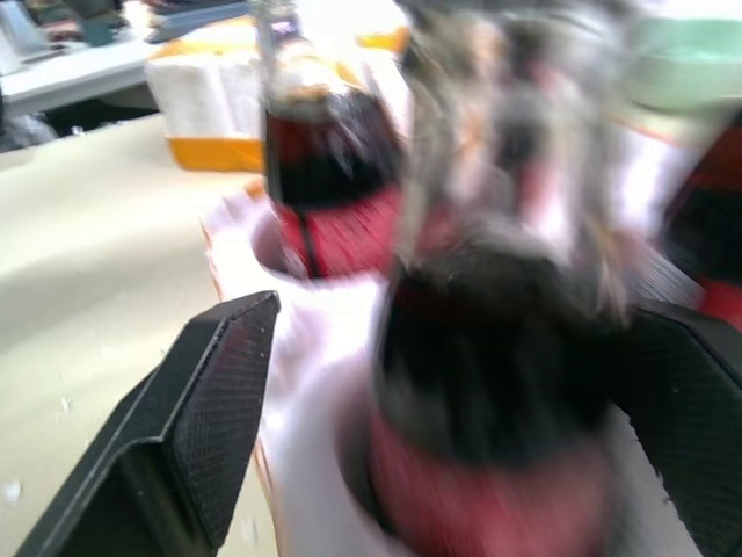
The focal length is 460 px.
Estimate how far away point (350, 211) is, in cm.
14.3
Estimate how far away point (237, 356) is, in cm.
7.6
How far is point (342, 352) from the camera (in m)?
0.117
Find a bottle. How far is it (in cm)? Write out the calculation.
Position in the image: (333, 151)
Opposite edges: (264, 141), (394, 130)
Span in the image = √((394 − 264)² + (141 − 130)²) = 130 px
True span ≈ 4.2 cm
Depth = focal length × true span ÷ span in the image = 460 × 4.2 ÷ 130 = 14.9 cm
